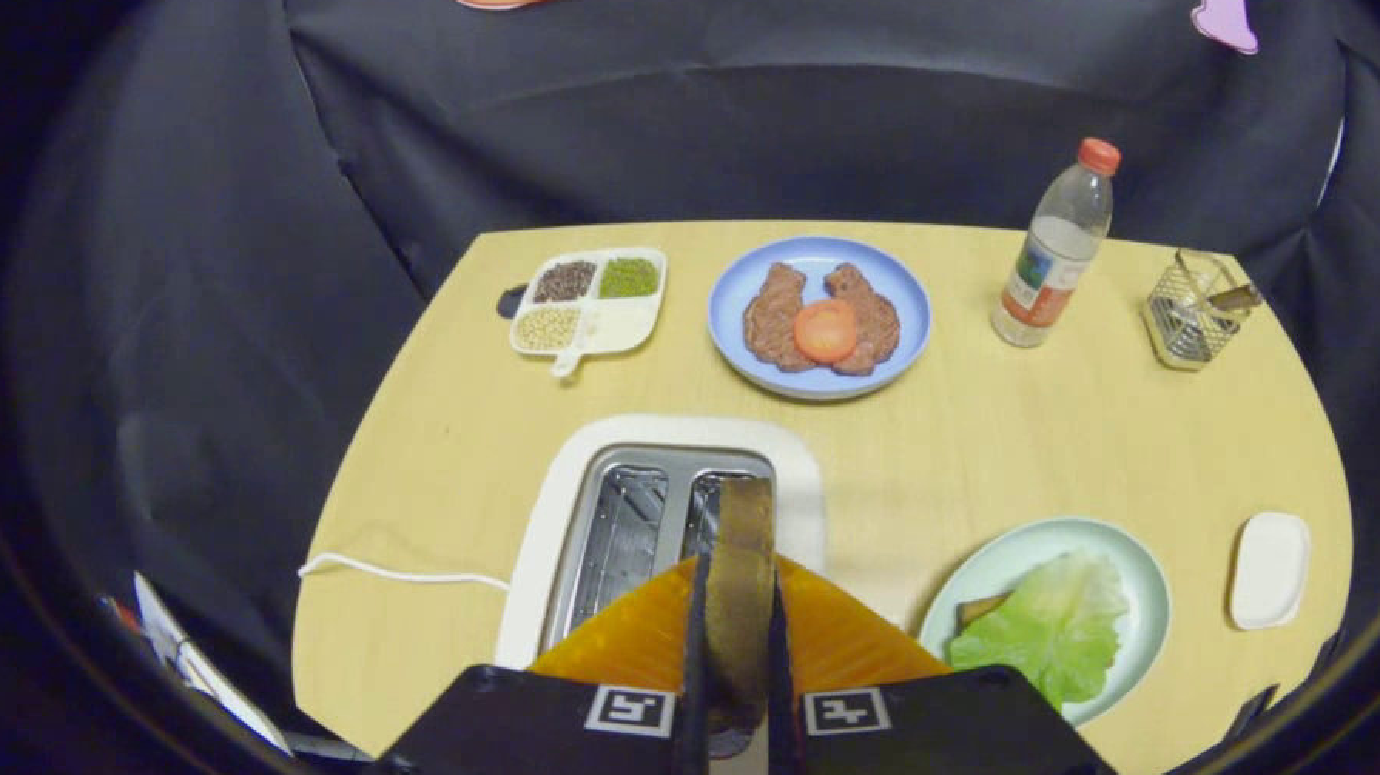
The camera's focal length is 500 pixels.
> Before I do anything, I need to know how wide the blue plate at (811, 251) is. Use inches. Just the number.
8.2
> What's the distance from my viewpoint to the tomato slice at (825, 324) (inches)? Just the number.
17.1
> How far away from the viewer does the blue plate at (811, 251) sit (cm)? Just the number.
51.5
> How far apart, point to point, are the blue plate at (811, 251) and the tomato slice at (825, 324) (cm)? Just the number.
12.2
